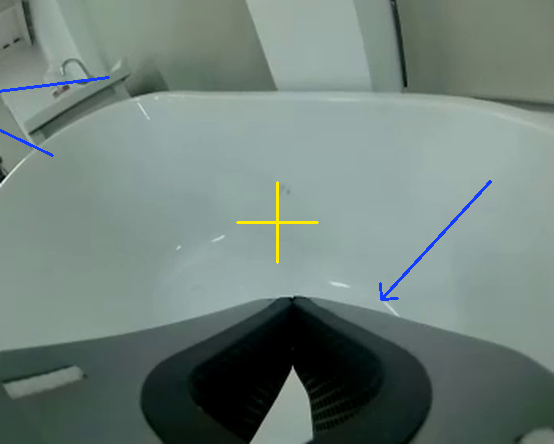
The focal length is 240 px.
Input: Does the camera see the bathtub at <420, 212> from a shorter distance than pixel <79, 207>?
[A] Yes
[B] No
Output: [A]
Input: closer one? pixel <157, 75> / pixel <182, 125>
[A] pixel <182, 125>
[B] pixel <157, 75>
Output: [A]
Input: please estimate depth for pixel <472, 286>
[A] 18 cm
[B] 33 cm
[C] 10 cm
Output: [B]
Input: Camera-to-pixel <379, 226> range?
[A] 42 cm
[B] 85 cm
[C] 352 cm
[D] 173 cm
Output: [A]
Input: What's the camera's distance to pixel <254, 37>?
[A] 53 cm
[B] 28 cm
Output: [A]
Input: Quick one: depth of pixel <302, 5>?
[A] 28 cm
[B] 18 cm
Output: [A]
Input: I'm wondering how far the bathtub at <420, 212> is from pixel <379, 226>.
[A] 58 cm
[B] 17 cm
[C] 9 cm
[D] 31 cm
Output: [C]
